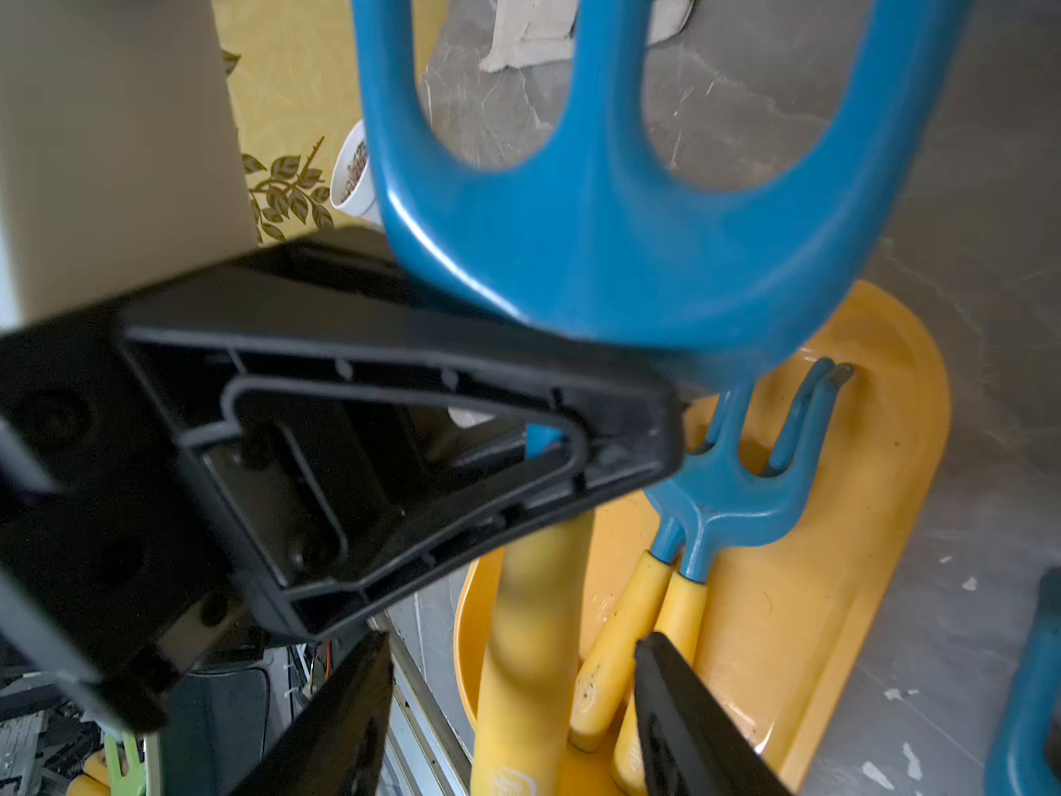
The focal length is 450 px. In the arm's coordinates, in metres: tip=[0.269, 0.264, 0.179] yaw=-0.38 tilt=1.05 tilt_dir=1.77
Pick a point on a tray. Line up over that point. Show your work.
Tray: pixel (888, 414)
Going straight down, the gripper lands at: (513, 654)
Error right in the image ≈ 0.067 m
Error up in the image ≈ 0.077 m
Image right, in the arm's axes = (cos(yaw), sin(yaw)) = (cos(-0.38), sin(-0.38)) = (0.929, -0.371)
Image up, in the arm's axes = (-sin(yaw), cos(yaw)) = (0.371, 0.929)
Move = error right × image right + error up × image up = 0.067 × (0.929, -0.371) + 0.077 × (0.371, 0.929) = (0.091, 0.047) m
Target = tip + move = (0.269, 0.264) + (0.091, 0.047) = (0.360, 0.311) m
Distance to move = √(0.091² + 0.047²) = 0.102 m
Already lined up (within 0.02 m)? 0.102 ≥ 0.02, so no
